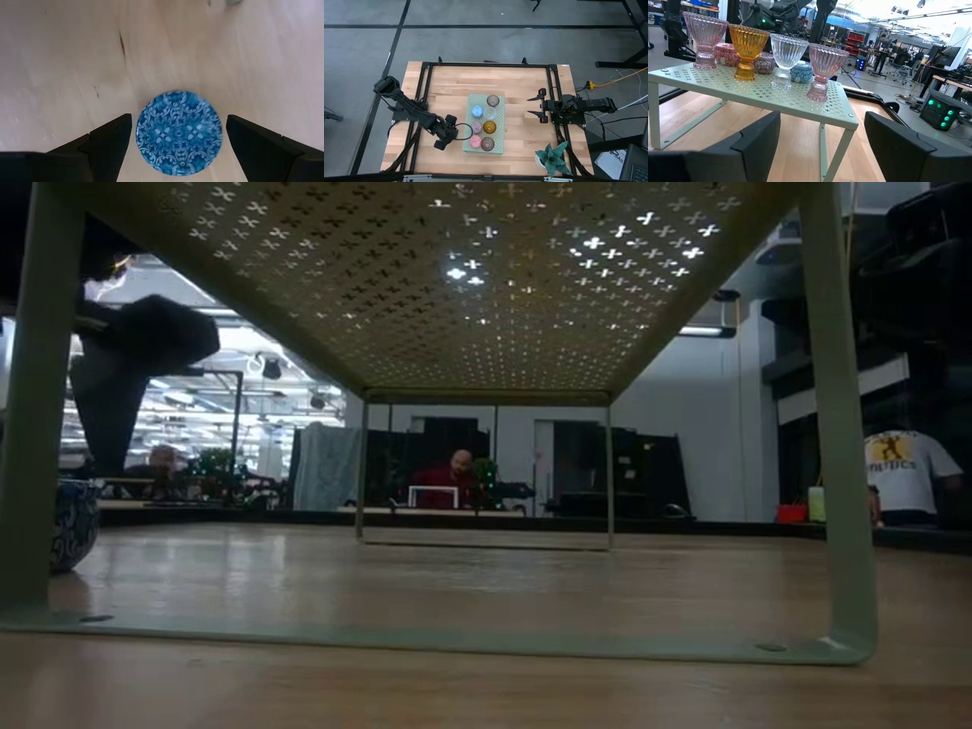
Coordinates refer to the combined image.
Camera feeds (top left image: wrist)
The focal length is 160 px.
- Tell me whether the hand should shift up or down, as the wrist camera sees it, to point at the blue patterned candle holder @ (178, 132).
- Down
